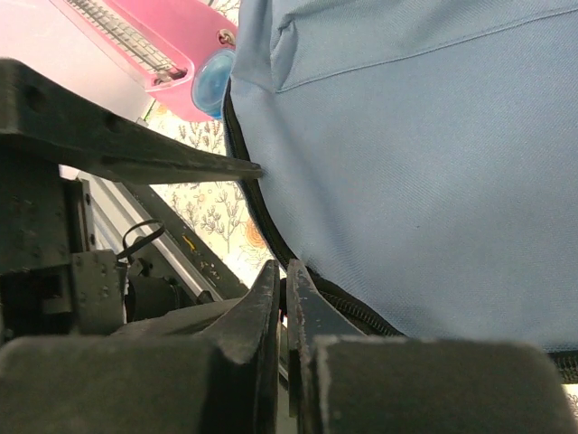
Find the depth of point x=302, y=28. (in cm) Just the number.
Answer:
27.3
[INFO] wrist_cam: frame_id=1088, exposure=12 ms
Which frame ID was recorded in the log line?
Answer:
Frame 1088
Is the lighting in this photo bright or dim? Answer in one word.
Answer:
Bright
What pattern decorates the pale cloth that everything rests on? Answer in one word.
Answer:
Floral
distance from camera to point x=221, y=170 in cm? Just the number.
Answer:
18.6
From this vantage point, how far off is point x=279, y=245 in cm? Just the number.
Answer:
19.5
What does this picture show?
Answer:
A dark robotic gripper is touching the black zip along the edge of a light blue fabric item, with a pink plastic object nearby on a floral cloth.
